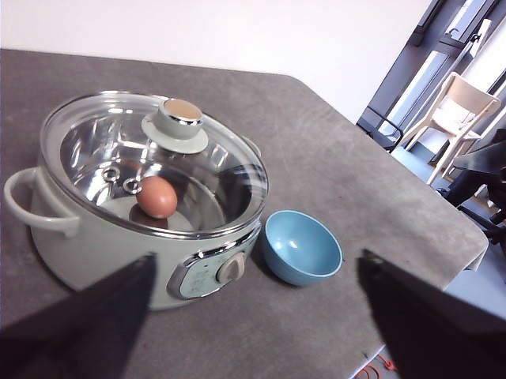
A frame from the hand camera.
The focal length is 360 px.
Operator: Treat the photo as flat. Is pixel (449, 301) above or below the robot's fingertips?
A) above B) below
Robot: B) below
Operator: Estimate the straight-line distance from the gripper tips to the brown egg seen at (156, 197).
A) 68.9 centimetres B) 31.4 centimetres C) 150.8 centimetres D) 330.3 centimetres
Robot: B) 31.4 centimetres
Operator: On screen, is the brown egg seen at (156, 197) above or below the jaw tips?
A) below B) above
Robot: B) above
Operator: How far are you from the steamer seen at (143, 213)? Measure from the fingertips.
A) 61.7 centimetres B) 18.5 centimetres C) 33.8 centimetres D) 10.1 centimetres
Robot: C) 33.8 centimetres
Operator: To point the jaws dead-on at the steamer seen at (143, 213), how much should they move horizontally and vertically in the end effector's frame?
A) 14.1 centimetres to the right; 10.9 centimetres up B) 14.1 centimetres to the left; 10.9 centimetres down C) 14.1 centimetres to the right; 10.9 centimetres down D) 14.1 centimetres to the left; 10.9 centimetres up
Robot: B) 14.1 centimetres to the left; 10.9 centimetres down
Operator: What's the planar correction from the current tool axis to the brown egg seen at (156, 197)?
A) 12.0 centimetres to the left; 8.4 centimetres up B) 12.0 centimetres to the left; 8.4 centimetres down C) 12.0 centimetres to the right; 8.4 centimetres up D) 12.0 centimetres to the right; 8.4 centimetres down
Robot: B) 12.0 centimetres to the left; 8.4 centimetres down
